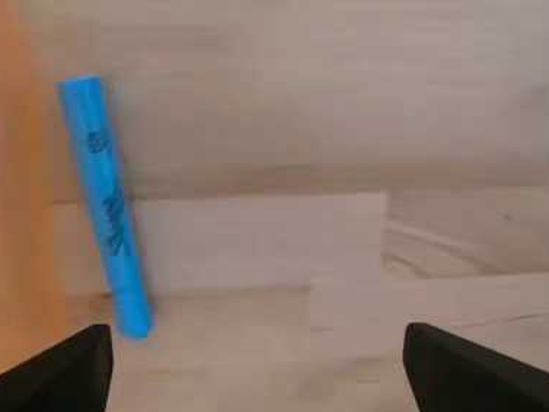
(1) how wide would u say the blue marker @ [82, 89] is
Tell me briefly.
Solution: The blue marker @ [82, 89] has a width of 17 millimetres.
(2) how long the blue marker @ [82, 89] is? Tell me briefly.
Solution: Taking its longest dimension, the blue marker @ [82, 89] measures about 119 millimetres.
